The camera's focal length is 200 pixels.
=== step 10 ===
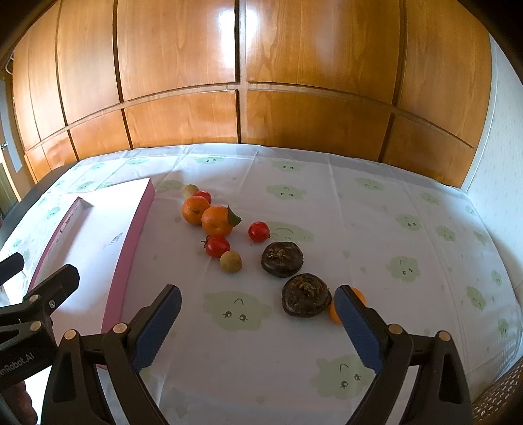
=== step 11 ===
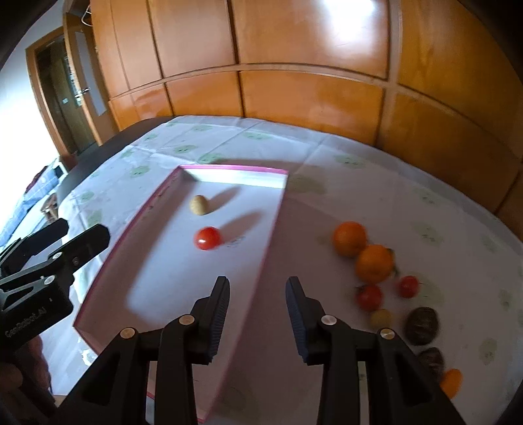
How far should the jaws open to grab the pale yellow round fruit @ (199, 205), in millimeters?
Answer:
About 27 mm
